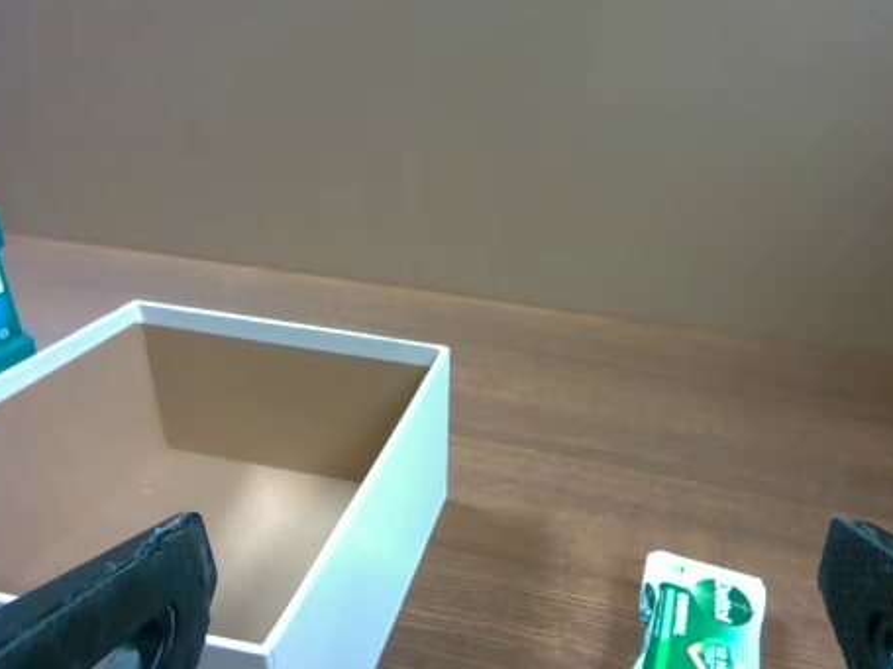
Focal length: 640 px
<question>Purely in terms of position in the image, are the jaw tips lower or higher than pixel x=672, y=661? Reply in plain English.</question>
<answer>In the image, the jaw tips appear higher than pixel x=672, y=661.</answer>
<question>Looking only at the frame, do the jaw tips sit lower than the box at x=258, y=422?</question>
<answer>Yes.</answer>
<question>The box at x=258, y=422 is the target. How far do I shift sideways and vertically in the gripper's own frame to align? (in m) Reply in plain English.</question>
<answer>The alignment correction needed for the box at x=258, y=422 in the gripper's frame is 0.166 metres to the left and 0.145 metres down.</answer>
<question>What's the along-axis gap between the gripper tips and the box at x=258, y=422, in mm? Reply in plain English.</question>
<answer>In the pointing direction, the distance still to close between the jaws and the box at x=258, y=422 is 244 millimetres.</answer>
